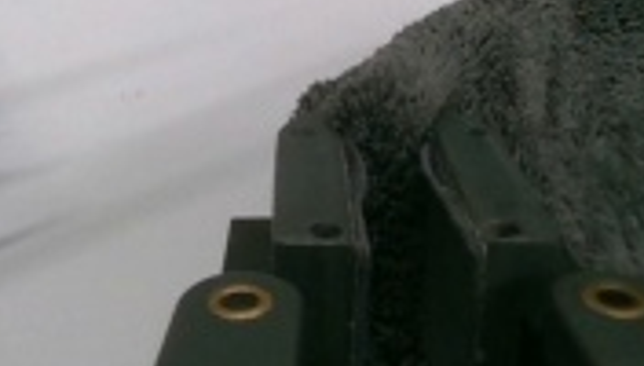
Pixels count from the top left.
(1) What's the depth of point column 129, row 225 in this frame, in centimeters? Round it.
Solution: 25 cm
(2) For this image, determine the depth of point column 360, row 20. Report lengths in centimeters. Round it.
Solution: 36 cm
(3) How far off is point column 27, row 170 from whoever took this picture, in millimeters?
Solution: 252 mm
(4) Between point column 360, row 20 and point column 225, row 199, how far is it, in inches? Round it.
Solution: 5 in
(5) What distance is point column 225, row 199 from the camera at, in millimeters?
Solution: 266 mm
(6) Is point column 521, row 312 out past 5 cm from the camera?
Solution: yes
